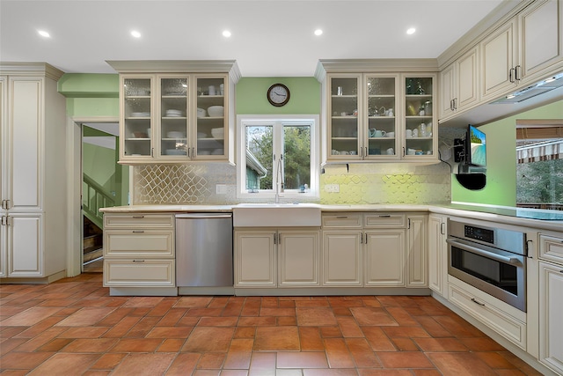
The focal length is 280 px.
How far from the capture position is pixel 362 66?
3.07 m

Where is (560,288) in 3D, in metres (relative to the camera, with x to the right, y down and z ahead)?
(1.50, 0.54, 1.48)

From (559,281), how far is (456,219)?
3.01ft

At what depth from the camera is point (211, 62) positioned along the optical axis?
3.04m

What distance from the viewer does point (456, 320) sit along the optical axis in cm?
231

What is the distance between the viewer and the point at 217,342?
1.98m

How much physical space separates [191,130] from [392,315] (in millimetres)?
2759

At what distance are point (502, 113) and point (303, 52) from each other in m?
2.04

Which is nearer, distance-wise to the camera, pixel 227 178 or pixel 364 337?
pixel 364 337

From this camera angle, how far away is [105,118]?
11.6ft

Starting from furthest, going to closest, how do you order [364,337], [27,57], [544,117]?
1. [27,57]
2. [544,117]
3. [364,337]

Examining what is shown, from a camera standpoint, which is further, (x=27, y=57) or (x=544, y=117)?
(x=27, y=57)

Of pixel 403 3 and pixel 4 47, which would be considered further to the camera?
pixel 4 47

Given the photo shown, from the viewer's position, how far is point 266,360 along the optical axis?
5.76 feet

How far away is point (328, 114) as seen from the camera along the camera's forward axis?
10.2 feet

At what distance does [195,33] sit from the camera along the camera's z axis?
2.52m

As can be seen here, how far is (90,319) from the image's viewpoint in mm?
2346

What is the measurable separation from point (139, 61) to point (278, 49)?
156 cm

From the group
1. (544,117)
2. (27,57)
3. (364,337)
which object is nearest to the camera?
(364,337)

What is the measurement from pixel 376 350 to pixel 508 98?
7.20 feet

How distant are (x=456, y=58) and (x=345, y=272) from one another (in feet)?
7.87

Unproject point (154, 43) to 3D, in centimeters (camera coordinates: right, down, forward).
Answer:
(-124, -141, 270)

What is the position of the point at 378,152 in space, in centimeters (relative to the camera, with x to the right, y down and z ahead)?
(110, -40, 312)
